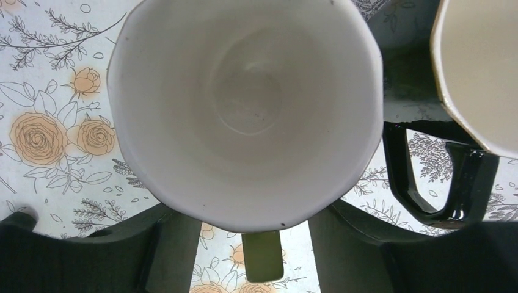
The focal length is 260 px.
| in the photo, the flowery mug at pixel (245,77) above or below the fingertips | above |
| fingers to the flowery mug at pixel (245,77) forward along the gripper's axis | 1.3 cm |
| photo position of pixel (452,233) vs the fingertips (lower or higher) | lower |
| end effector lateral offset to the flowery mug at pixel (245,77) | 0.4 cm left |
